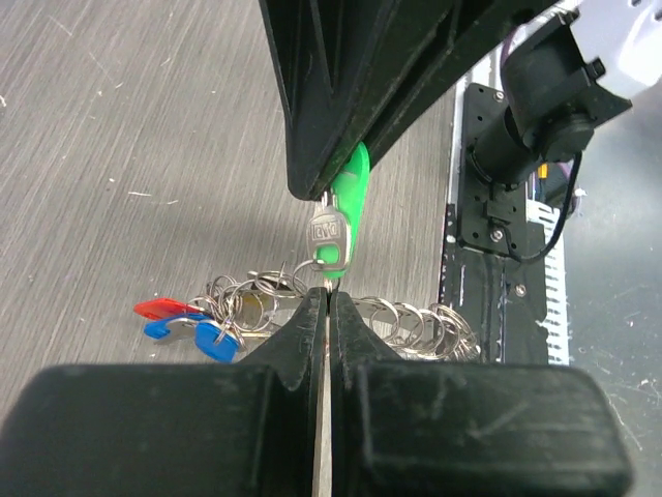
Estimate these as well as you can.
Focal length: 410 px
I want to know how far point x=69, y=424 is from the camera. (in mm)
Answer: Approximately 32 millimetres.
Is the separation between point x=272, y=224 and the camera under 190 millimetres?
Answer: nope
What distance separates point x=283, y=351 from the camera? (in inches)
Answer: About 3 inches.
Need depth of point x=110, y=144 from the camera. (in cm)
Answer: It's roughly 34 centimetres from the lens.
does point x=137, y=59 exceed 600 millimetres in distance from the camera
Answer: nope
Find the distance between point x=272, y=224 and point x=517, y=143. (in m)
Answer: Somewhere around 0.23 metres.
